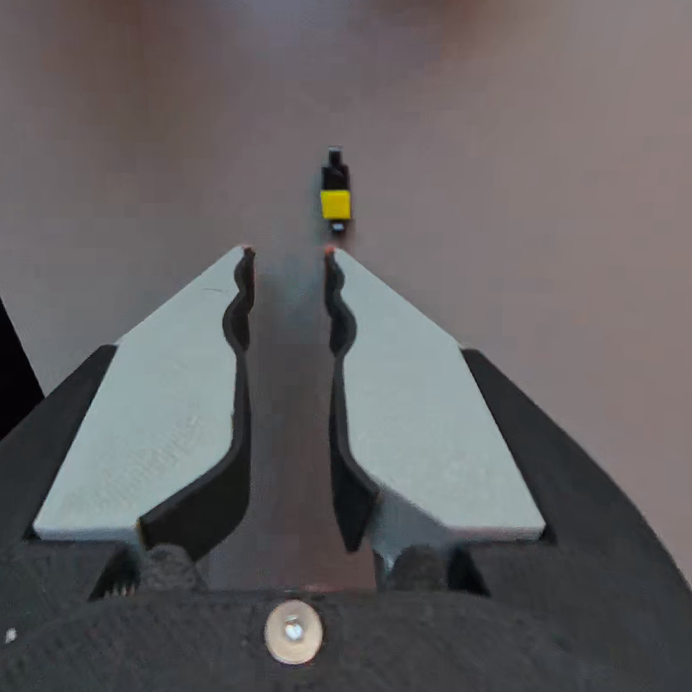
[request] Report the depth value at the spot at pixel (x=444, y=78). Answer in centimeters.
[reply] 14.3cm
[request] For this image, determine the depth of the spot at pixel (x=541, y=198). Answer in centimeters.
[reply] 15.0cm
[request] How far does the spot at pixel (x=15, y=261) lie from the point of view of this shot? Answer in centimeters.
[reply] 16.6cm
